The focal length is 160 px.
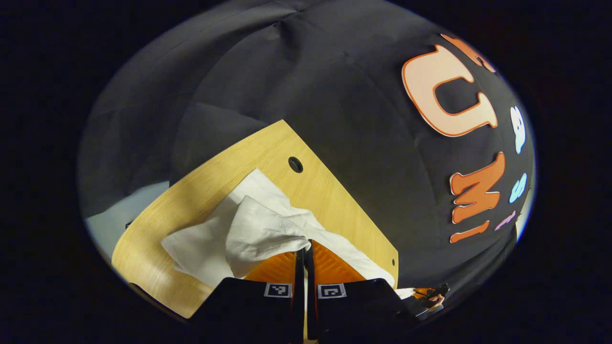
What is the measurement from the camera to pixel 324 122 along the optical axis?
45.4 cm

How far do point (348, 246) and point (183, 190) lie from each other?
0.451 meters

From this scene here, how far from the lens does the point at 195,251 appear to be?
0.453 ft

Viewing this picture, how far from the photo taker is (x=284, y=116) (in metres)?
0.495

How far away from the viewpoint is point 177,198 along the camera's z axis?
0.170 m

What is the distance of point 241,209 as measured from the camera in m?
0.159

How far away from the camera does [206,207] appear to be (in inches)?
8.03

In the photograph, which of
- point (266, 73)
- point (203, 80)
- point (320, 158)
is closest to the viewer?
point (203, 80)

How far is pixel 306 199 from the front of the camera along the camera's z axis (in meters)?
0.396

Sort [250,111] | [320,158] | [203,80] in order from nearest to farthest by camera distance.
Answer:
[203,80]
[250,111]
[320,158]

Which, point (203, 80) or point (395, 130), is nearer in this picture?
point (203, 80)

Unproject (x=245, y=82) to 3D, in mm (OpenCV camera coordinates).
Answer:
(-166, -290, 331)

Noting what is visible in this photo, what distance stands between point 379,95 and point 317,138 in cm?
26.5

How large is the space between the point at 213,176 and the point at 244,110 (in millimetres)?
302

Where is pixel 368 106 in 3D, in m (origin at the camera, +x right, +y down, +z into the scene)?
(0.175, -0.216, 0.362)

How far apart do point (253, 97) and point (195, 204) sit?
377 millimetres

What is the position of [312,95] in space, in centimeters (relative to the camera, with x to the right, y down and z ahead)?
(2.2, -26.4, 39.7)

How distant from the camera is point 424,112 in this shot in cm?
29.4

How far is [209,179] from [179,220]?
0.101m

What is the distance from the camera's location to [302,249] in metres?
0.120

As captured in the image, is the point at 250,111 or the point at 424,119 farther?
the point at 250,111

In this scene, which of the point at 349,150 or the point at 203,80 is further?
the point at 349,150

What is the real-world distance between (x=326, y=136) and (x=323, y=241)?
366 millimetres
